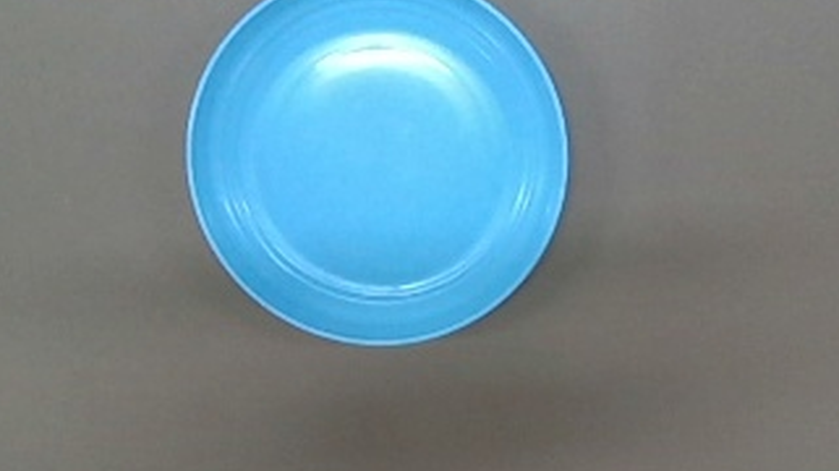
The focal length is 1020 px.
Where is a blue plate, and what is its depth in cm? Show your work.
Position in the image: (375, 137)
Edge pixels: (189, 155), (565, 155)
Span in pixels = 565 - 189 = 376 px
Real span ≈ 19.6 cm
Depth = focal length × real span / span in pixels = 1020 × 19.6 / 376 = 53.2 cm
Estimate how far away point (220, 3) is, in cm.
53.3
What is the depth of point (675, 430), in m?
0.59
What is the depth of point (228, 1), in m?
0.53
